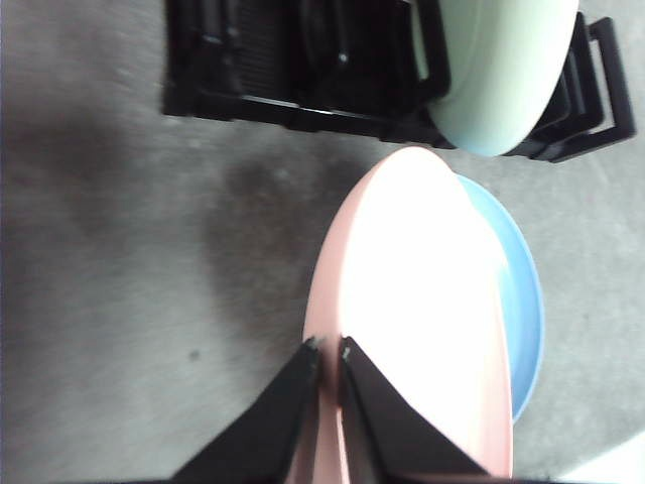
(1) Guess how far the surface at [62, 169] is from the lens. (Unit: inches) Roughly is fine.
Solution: Maybe 9 in.
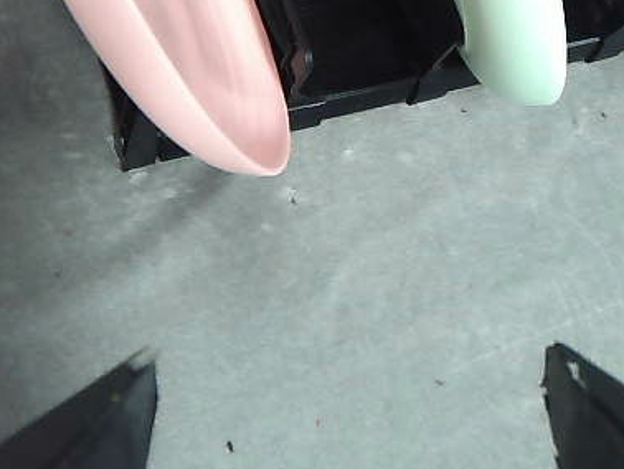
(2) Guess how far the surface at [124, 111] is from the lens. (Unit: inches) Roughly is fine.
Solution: Maybe 13 in.
